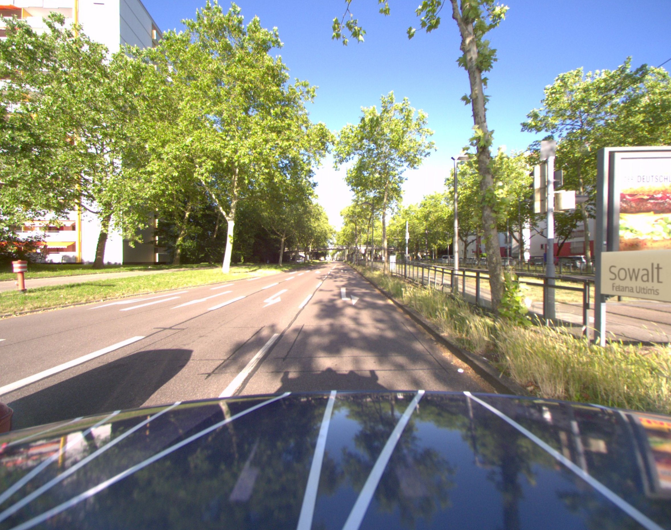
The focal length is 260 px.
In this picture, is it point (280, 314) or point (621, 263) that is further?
point (280, 314)

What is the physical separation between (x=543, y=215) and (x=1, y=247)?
27.1 metres

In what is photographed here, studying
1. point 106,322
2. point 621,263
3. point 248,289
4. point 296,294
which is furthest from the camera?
point 248,289

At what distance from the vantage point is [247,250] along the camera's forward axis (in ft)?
150

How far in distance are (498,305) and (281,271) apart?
29235 millimetres

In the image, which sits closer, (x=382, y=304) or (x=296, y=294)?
(x=382, y=304)

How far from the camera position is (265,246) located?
5488 cm

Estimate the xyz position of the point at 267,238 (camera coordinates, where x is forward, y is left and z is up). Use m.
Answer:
(58.70, 15.67, 6.01)

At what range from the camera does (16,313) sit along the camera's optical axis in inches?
317

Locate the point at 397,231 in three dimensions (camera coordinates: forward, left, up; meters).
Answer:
(63.92, -15.12, 8.32)

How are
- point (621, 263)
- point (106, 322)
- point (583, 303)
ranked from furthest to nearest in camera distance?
point (106, 322) > point (583, 303) > point (621, 263)

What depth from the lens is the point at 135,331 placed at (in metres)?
6.54

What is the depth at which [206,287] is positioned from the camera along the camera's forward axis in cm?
1612

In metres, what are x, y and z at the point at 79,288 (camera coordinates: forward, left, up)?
(11.85, 11.84, -1.08)

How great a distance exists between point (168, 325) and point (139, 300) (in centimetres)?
612

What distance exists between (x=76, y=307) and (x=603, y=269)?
14515 mm

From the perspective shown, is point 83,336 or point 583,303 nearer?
point 583,303

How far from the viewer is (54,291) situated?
428 inches

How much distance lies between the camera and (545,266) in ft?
18.5

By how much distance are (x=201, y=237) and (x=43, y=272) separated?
74.8ft

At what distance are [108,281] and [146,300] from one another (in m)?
4.86

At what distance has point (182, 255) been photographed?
111 ft

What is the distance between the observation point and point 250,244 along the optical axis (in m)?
52.5
